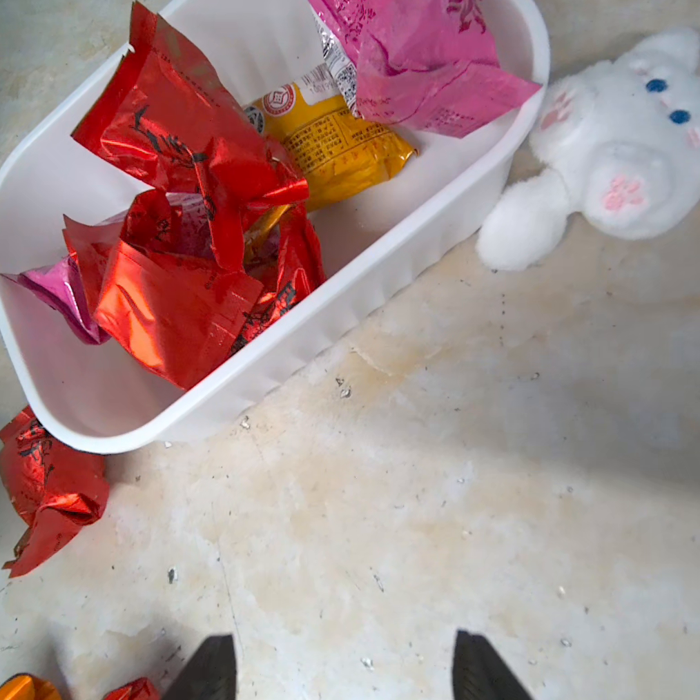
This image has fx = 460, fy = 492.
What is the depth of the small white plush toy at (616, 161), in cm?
17.5
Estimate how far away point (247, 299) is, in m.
0.202
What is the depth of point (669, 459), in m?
0.188
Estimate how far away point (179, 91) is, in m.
0.164
